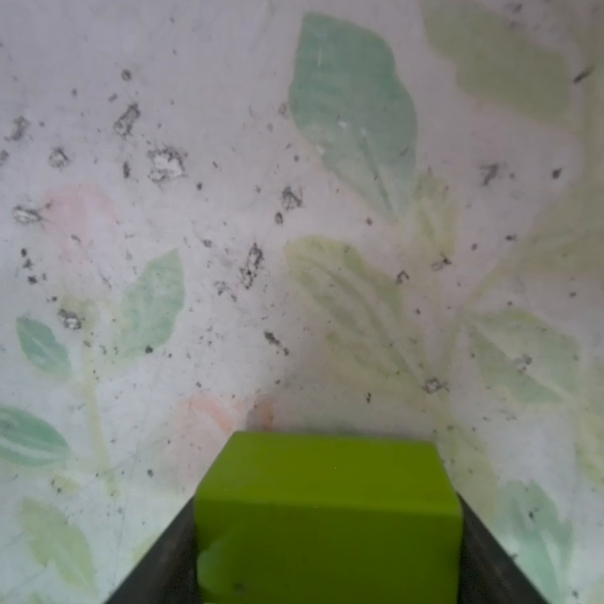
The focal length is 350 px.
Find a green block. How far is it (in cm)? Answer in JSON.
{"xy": [322, 485], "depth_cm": 8.4}
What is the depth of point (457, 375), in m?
0.10
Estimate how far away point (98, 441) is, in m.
0.12
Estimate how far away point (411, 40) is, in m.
0.09
